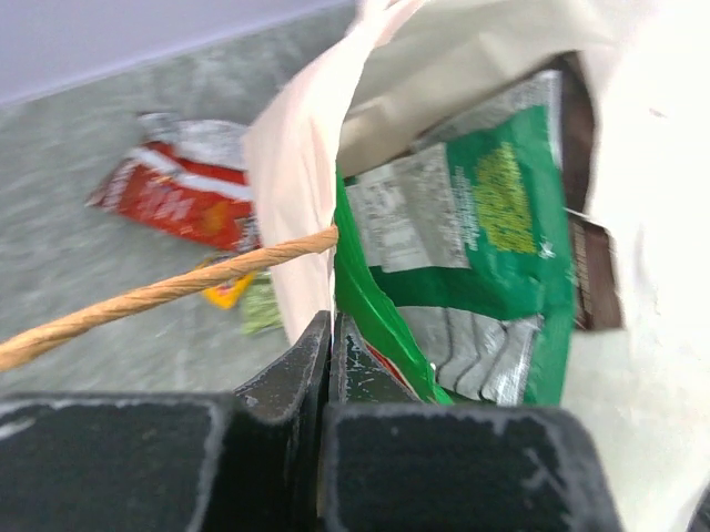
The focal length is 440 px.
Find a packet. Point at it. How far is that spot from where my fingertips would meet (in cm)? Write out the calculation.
Where the fingertips would meet: at (357, 323), depth ~ 14.9 cm
Packet: at (181, 183), depth ~ 50.6 cm
Forward = object depth - fingertip depth = 50.6 - 14.9 = 35.7 cm
Right of the fingertips ~ -20.3 cm
Down from the fingertips ~ -11.9 cm
Distance = sqrt(forward**2 + right**2 + down**2) = sqrt(35.7**2 + (-20.3)**2 + (-11.9)**2) = 42.8 cm
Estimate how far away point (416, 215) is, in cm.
27.2
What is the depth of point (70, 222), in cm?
50.1
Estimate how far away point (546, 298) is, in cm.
24.4
